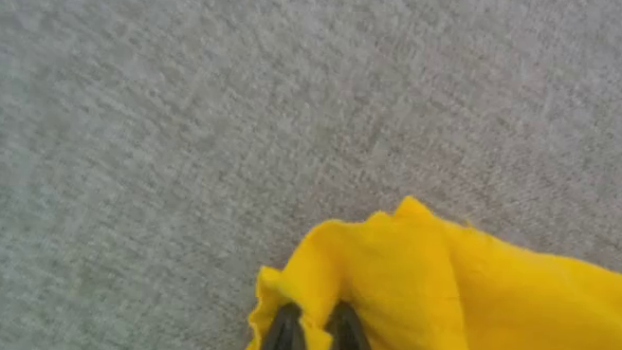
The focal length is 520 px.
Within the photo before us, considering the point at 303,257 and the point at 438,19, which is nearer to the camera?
the point at 303,257

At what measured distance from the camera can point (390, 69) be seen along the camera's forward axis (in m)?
0.108

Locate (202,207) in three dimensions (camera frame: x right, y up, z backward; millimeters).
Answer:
(-18, -6, -90)

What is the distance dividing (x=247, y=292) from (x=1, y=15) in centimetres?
6.1

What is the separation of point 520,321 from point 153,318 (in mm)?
71

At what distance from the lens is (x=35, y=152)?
8.6 cm

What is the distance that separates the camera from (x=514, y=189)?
10.9 cm

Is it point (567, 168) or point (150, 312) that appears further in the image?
point (567, 168)

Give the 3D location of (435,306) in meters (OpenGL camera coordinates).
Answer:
(0.023, -0.024, -0.093)

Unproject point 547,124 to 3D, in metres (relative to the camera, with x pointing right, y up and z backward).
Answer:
(0.053, 0.011, -0.116)

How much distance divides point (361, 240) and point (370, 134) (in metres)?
0.021

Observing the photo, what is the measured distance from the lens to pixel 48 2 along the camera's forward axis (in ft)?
0.305

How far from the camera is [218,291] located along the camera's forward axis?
88 millimetres

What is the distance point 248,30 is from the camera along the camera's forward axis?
101 mm

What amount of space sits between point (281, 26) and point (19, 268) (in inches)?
2.46

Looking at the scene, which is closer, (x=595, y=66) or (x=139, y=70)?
(x=139, y=70)

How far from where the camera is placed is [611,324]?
0.103m

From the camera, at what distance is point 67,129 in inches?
3.48

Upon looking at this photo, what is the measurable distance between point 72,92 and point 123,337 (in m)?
0.041

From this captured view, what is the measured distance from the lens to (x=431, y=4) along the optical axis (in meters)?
0.115
